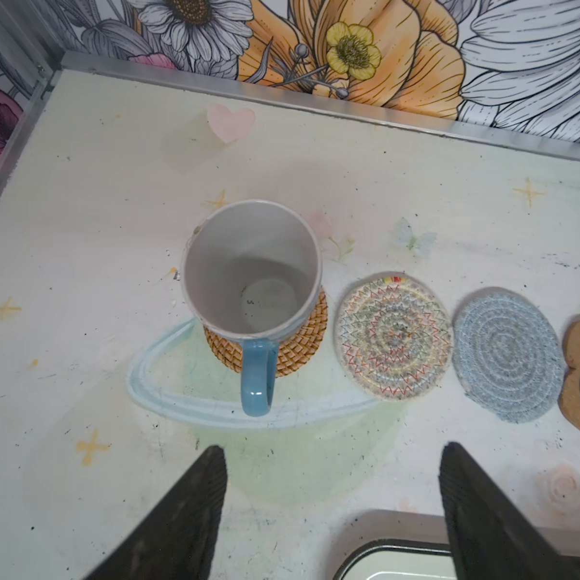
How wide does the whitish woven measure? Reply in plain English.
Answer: 105mm or so.
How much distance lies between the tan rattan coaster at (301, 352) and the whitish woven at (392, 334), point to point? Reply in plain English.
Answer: About 82mm apart.
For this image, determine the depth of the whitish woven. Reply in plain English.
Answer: That's 293mm.
